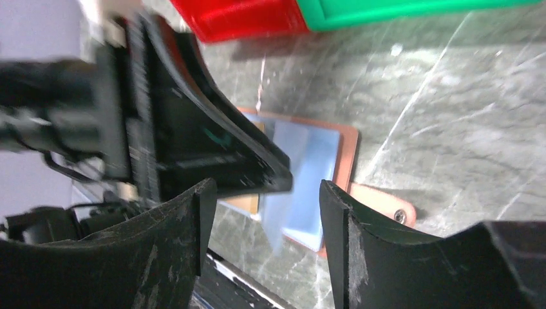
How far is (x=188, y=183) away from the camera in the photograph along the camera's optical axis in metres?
0.17

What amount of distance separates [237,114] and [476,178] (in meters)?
0.14

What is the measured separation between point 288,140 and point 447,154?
0.379 feet

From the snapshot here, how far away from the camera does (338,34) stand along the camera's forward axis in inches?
8.26

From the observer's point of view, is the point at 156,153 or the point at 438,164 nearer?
the point at 156,153

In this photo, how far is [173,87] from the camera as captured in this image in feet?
0.48

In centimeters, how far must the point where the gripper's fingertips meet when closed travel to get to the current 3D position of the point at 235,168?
2.8

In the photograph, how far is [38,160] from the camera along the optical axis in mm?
560

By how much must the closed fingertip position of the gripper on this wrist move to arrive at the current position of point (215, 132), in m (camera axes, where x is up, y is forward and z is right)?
(0.030, 0.011, -0.030)

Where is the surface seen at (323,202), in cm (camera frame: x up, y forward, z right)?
(-2.4, 13.4, 2.2)

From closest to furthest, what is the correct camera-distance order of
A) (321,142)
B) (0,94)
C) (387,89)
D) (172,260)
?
(172,260)
(0,94)
(387,89)
(321,142)

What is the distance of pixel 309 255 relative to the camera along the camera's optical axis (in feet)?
0.78

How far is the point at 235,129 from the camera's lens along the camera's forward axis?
15.7cm

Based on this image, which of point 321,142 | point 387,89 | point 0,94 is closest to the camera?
point 0,94

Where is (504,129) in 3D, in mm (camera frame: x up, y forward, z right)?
(13, 152, 124)

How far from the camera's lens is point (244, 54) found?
272 millimetres

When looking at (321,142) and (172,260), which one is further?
(321,142)

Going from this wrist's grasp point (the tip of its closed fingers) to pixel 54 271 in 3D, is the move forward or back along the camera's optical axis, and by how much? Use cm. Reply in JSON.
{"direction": "back", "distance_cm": 10.3}

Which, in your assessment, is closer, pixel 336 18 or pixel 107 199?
pixel 336 18

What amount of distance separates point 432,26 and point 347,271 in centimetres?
15.9

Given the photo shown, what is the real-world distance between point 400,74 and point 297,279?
0.613ft

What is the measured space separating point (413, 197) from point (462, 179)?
30 millimetres

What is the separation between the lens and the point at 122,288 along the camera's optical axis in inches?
2.40

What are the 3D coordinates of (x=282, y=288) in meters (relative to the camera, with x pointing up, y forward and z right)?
(-0.125, 0.257, 0.004)

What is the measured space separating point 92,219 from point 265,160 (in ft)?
1.16

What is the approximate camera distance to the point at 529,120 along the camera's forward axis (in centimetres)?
14.5

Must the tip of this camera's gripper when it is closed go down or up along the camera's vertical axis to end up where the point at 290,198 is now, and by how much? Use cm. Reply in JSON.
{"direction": "down", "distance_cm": 2.0}
